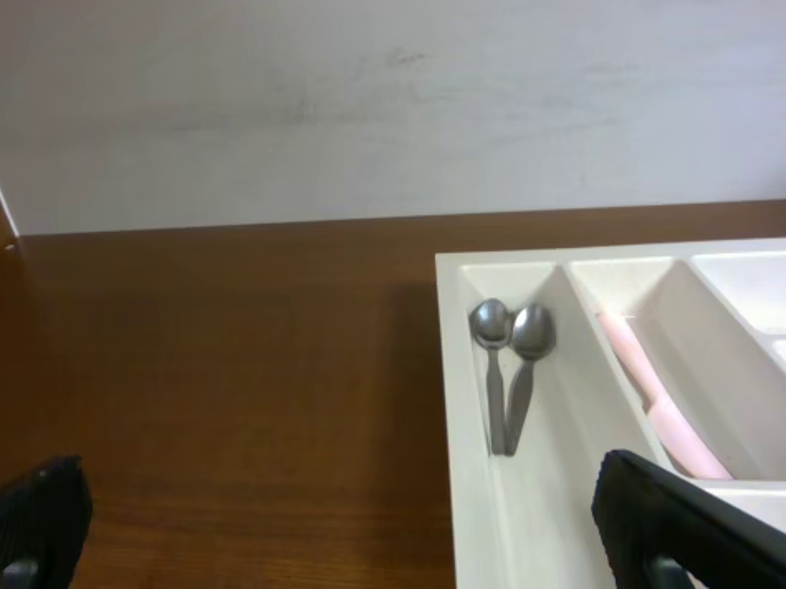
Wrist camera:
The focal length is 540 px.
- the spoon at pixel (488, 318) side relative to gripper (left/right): right
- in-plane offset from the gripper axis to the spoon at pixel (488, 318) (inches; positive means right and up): 4, -5
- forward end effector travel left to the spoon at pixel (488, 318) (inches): 11
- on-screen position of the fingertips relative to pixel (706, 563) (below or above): above
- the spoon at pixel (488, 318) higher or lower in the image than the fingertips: higher
